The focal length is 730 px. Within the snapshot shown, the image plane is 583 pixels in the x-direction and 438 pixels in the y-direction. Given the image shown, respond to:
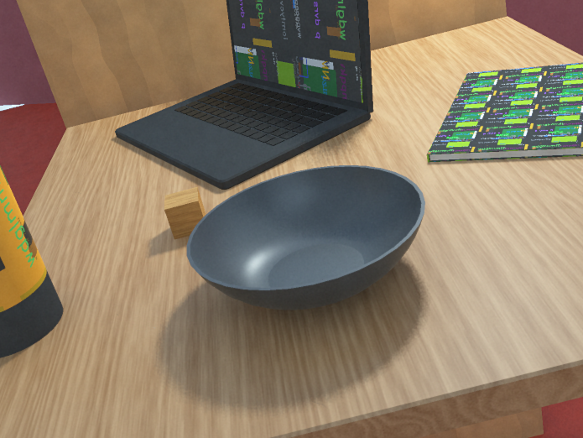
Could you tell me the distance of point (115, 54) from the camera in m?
1.126

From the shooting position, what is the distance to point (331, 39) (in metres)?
0.887

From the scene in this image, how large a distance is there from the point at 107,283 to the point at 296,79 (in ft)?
1.417

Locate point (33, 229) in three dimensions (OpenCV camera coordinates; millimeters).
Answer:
(-288, 12, 814)

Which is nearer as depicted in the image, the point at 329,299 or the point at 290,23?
the point at 329,299

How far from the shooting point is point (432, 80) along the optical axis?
0.950m

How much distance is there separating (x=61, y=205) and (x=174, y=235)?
0.708 feet

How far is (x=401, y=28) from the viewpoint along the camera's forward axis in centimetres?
115.6

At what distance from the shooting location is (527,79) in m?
0.853

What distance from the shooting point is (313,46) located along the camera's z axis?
92.4 centimetres

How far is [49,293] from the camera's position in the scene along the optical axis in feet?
2.033

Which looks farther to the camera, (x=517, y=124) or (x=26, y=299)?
(x=517, y=124)

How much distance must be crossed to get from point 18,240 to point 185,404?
0.203 meters

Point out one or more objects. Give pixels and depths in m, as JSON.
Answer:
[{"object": "bowl", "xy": [308, 236], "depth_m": 0.647}, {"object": "book", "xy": [523, 114], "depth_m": 0.767}, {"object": "cube", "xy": [184, 211], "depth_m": 0.703}, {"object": "laptop", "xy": [276, 74], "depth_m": 1.016}]

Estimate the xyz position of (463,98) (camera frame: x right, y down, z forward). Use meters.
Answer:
(0.199, -0.139, 0.844)

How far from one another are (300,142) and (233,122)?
0.462ft

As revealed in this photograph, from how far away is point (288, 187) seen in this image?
2.172 ft
